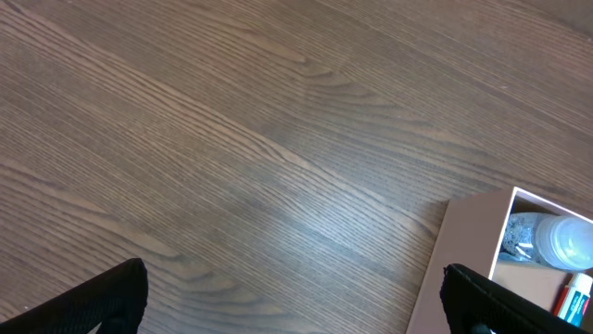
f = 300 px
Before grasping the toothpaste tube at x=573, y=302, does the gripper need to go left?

No

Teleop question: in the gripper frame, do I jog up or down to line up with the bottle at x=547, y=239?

Down

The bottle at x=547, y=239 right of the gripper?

Yes

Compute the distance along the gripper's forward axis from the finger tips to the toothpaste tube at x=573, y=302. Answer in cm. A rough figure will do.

Roughly 16 cm

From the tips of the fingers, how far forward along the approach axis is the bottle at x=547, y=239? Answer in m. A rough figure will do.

Roughly 0.12 m

